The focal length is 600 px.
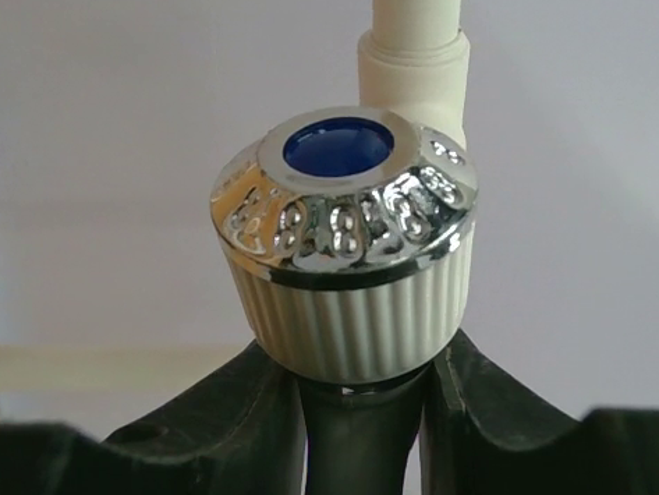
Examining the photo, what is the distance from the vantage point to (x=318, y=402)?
0.363 ft

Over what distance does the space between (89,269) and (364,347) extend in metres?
0.502

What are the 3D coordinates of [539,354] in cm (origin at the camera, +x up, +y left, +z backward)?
(-9.9, -19.4, -53.8)

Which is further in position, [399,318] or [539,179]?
[539,179]

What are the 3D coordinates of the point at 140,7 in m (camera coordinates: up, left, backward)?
(0.185, 0.145, -0.468)

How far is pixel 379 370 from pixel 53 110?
1.585 feet

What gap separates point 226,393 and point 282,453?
1.3 cm

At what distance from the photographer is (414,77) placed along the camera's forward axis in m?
0.140

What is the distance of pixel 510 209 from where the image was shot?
19.50 inches

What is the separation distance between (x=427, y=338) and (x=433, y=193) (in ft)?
0.085

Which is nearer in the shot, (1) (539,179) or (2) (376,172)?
(2) (376,172)

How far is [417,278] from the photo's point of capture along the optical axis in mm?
91

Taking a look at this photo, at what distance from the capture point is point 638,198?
1.583ft

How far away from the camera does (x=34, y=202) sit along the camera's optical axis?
53.2cm

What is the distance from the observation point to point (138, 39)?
47.6 centimetres

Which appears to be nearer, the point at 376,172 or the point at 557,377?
the point at 376,172

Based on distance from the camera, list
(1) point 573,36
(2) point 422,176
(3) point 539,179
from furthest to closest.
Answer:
(3) point 539,179
(1) point 573,36
(2) point 422,176

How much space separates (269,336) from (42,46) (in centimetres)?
47.3

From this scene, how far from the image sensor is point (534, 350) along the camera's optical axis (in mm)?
537

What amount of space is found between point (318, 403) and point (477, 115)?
15.89 inches

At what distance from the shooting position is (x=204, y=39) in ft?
1.549

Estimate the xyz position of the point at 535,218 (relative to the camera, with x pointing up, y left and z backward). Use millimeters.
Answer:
(25, -175, -496)

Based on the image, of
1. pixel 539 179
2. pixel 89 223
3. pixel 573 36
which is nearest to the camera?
pixel 573 36
